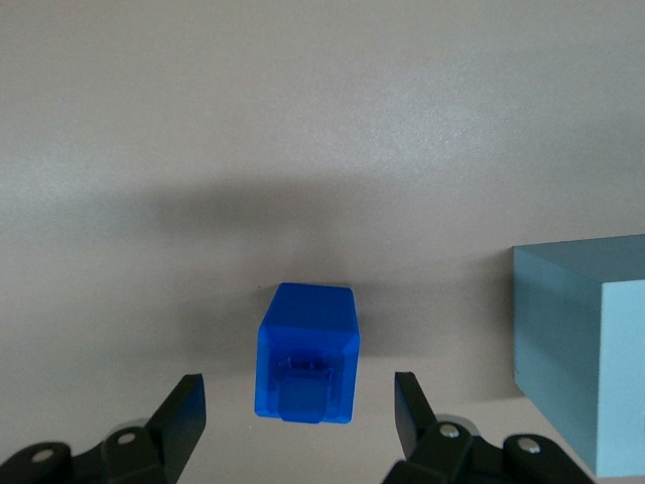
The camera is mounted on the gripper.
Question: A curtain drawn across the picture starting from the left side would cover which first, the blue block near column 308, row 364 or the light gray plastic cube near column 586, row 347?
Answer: The blue block.

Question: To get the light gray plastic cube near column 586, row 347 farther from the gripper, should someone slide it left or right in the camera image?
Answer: Right.

